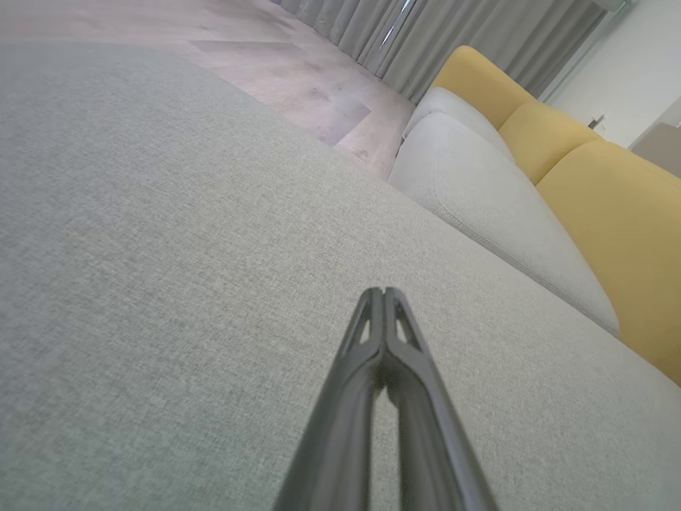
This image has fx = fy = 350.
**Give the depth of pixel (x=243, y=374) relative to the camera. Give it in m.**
About 0.166 metres from the camera.

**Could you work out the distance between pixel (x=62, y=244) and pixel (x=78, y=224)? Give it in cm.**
~1.5 centimetres

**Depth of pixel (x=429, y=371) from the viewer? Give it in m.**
It's roughly 0.070 metres from the lens.

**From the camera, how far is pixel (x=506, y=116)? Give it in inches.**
I'd say 96.5 inches.

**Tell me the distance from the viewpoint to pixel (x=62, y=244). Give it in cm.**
It's about 17.1 centimetres away.

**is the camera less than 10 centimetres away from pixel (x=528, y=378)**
No

